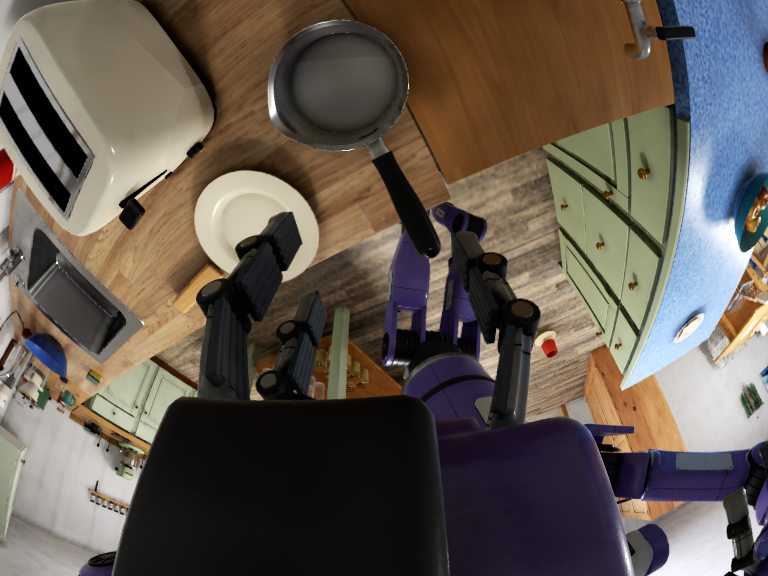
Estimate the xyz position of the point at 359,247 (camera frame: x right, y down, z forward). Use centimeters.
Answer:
(-13.0, -21.4, 154.5)

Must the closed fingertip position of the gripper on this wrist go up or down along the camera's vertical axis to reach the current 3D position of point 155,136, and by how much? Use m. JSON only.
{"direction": "up", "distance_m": 0.130}

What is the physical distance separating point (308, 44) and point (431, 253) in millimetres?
290

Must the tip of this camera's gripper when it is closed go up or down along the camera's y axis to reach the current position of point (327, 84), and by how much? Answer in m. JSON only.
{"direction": "up", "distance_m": 0.227}

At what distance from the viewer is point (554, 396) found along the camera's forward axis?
10.339 ft

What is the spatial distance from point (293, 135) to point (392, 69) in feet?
0.45

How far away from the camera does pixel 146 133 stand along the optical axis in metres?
0.17

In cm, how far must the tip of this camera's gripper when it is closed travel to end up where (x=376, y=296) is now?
164.4

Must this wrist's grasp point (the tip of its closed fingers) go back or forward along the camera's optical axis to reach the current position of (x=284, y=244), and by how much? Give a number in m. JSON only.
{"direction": "back", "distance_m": 0.019}

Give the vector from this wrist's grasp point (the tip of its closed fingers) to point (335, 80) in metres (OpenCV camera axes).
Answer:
(-0.054, -0.231, 0.123)

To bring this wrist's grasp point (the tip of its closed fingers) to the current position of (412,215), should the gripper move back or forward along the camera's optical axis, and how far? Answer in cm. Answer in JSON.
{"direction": "forward", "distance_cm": 16.2}

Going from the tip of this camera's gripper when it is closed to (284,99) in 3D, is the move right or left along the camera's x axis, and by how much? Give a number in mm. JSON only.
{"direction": "left", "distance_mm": 107}

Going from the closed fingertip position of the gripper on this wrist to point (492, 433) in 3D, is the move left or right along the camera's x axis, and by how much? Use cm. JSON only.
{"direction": "right", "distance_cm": 2.0}

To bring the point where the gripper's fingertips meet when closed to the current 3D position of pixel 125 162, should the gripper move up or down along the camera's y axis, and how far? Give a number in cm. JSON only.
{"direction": "up", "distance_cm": 9.6}

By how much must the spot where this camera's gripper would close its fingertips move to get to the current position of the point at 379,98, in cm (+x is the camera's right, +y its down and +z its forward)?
(-0.3, -21.4, 14.1)

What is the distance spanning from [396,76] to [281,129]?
14.5 cm

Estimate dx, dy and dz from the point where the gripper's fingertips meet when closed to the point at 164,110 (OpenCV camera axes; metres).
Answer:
(-0.208, -0.162, 0.036)

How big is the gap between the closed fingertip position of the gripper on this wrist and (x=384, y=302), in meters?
1.68

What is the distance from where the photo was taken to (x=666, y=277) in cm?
51.8

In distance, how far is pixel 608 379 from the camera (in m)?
2.18
